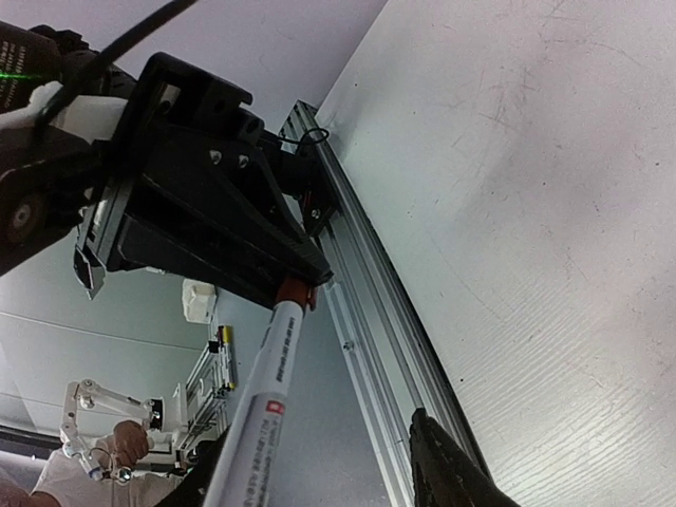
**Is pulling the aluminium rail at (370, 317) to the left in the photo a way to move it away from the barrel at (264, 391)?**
no

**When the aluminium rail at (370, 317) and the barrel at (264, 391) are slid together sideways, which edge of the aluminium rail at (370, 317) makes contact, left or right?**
left

